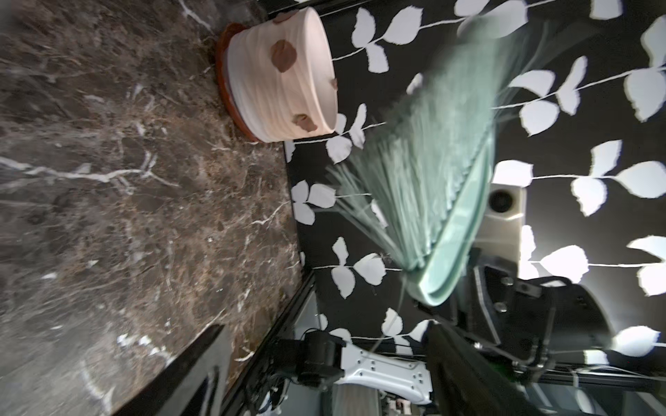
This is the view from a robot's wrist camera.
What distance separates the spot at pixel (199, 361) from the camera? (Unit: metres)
0.075 m

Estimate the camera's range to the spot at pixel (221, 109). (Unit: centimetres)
41.5 cm

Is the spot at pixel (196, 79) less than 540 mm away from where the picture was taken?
yes

